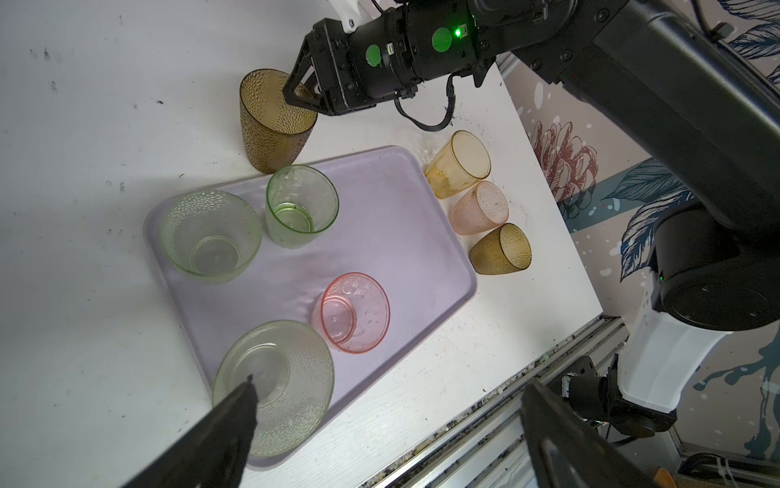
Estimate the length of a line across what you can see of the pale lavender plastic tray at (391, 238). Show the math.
Actual size ≈ 38.2 cm
Opposite edges: (186, 338), (450, 227)
Size in the image = √((450 − 186)² + (338 − 227)²) = 286 px
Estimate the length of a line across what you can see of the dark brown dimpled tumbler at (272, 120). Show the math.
Actual size ≈ 7.9 cm
Opposite edges: (241, 122), (316, 119)
Size in the image = √((316 − 241)² + (122 − 119)²) = 75 px
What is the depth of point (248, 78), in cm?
27.9
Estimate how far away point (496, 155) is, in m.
0.640
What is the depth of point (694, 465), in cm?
56.9
